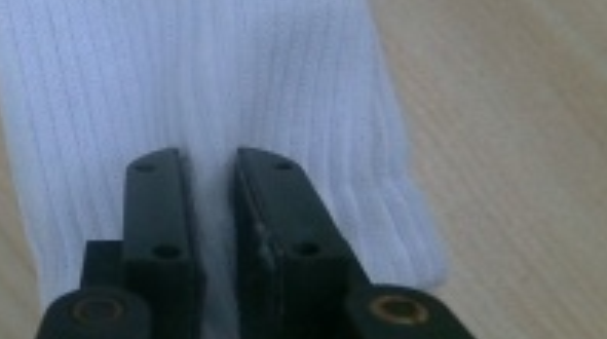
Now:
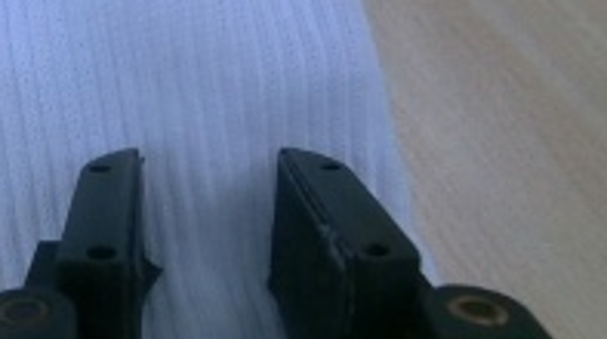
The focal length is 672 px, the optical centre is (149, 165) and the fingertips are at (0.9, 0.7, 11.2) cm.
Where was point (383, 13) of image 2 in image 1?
out of view
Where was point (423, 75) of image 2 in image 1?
[443, 33]
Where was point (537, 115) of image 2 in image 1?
[552, 68]
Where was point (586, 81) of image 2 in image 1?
[598, 36]
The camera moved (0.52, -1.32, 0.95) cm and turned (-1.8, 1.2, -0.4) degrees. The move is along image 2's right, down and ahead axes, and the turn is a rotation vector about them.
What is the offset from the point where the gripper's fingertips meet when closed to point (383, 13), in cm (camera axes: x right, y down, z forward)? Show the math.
In image 1: out of view, so can't triangulate
Estimated depth ≈ 12.0 cm
Right of the camera = (x − centre x) × depth ÷ focal length = (383 − 149) × 12.0 ÷ 672 = 4.2 cm
Down from the camera = (y − centre y) × depth ÷ focal length = (13 − 165) × 12.0 ÷ 672 = -2.7 cm
Offset = (right, down, depth) − fingertips = (4.2, -2.7, 12.0) − (0.9, 0.7, 11.2) = (3.3, -3.4, 0.8) cm
Between the fingers? no
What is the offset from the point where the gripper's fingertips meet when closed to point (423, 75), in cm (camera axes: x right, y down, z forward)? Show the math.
In image 1: (443, 33)
Lens distortion: small
With the camera's turn undone = (443, 33) rotated by (1.8, -1.2, 0.4) degrees = (429, 14)
Disparity in y = 14 − 75 = -61 px
Pixels from centre = 14 − 165 = -151 px
Depth = (focal length × move down − pixels from centre × move ahead) ÷ disparity = (672 × (-1.32) − (-151) × 0.95) ÷ (-61) = (-887.04 − (-143.45)) ÷ (-61) = -743.59 ÷ (-61) = 12.2 cm
Right of the camera = (x − centre x) × depth ÷ focal length = (423 − 149) × 12.2 ÷ 672 = 5.0 cm
Down from the camera = (y − centre y) × depth ÷ focal length = (75 − 165) × 12.2 ÷ 672 = -1.6 cm
Offset = (right, down, depth) − fingertips = (5.0, -1.6, 12.2) − (0.9, 0.7, 11.2) = (4.1, -2.3, 1.0) cm
Between the fingers? no
